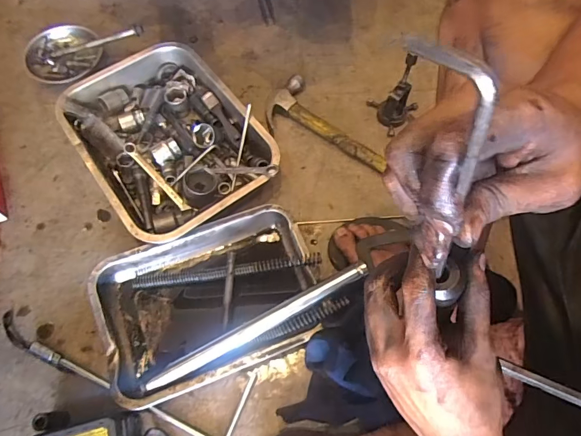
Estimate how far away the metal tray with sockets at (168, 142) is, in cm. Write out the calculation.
Endpoints: (114, 63), (216, 216)
Physical size ~ 31.3 cm
Size in pixels = sqrt((216 - 114)**2 + (216 - 63)**2) = 184 px
Focal length ~ 410 px
Depth = focal length * physical size / size in pixels = 410 * 31.3 / 184 = 69.7 cm
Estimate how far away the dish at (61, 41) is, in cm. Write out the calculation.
Endpoints: (24, 53), (103, 53)
Physical size ~ 15.6 cm
Size in pixels = 103 - 24 = 79 px
Depth = focal length * physical size / size in pixels = 410 * 15.6 / 79 = 81.0 cm
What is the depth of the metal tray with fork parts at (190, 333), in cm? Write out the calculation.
Endpoints: (109, 365), (363, 265)
Physical size ~ 39.4 cm
Size in pixels = sqrt((363 - 109)**2 + (365 - 265)**2) = 273 px
Depth = focal length * physical size / size in pixels = 410 * 39.4 / 273 = 59.2 cm
